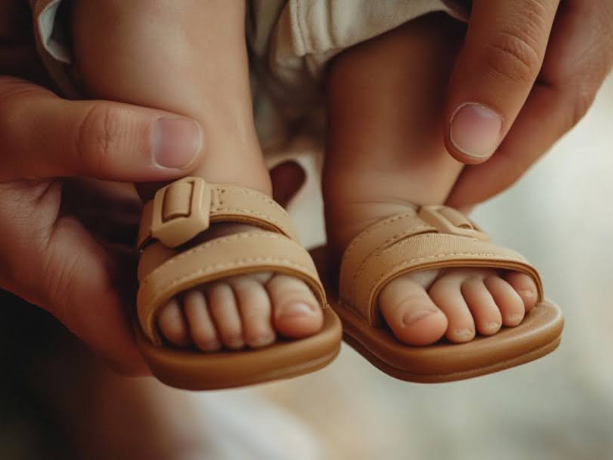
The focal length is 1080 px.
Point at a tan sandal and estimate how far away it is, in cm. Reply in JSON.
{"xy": [431, 253], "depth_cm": 29.3}
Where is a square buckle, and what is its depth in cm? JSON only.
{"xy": [180, 212], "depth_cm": 27.6}
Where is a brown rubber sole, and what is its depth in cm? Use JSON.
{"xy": [451, 354], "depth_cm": 27.7}
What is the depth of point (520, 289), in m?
0.30
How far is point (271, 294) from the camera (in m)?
0.28
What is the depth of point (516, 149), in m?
0.36
